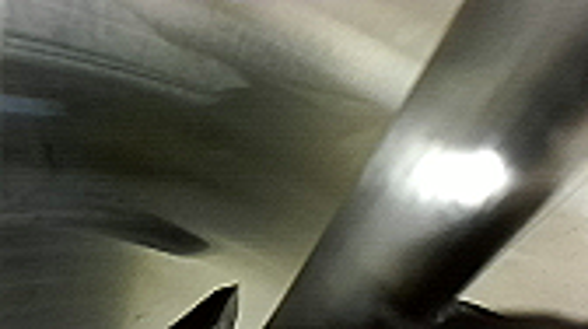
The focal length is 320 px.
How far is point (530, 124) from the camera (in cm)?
6.4
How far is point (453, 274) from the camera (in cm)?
7.7
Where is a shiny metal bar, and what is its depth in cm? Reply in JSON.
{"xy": [463, 176], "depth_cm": 6.9}
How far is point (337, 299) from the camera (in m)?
0.087
